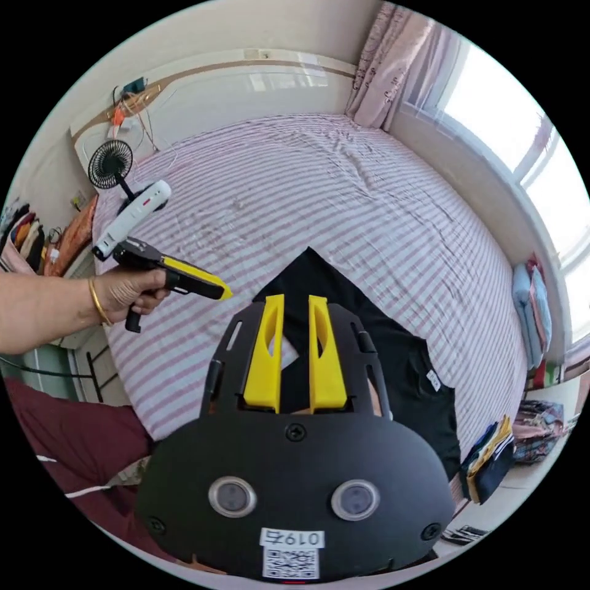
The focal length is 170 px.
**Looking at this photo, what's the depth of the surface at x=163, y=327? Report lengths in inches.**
13.1 inches or so.

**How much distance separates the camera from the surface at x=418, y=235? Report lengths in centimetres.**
I'd say 51.3 centimetres.

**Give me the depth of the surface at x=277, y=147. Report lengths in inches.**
It's 23.8 inches away.

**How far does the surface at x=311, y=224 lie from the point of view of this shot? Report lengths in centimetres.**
Depth: 46.6 centimetres.

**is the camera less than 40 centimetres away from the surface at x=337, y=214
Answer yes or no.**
no

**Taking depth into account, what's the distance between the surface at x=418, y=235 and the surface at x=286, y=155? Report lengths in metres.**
I'd say 0.625 metres.

